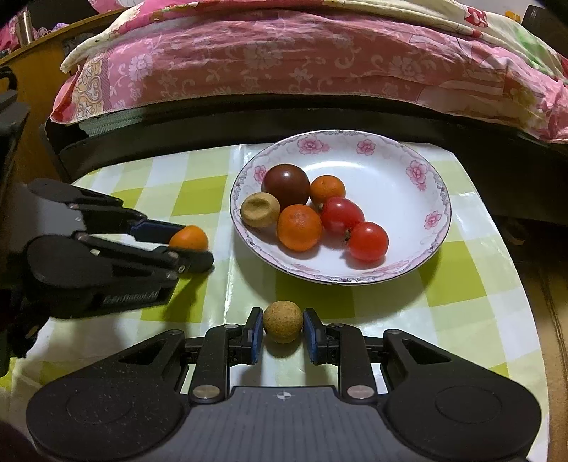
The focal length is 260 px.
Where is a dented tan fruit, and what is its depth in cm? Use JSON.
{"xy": [259, 209], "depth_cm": 18.7}
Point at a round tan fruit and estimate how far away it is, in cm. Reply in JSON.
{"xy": [282, 321], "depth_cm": 13.5}
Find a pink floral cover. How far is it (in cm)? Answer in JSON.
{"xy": [284, 64], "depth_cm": 24.2}
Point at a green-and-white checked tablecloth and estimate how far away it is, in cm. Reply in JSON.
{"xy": [462, 295], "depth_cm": 16.7}
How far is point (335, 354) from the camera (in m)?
0.095
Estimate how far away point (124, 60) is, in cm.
23.7
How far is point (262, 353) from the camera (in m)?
0.163
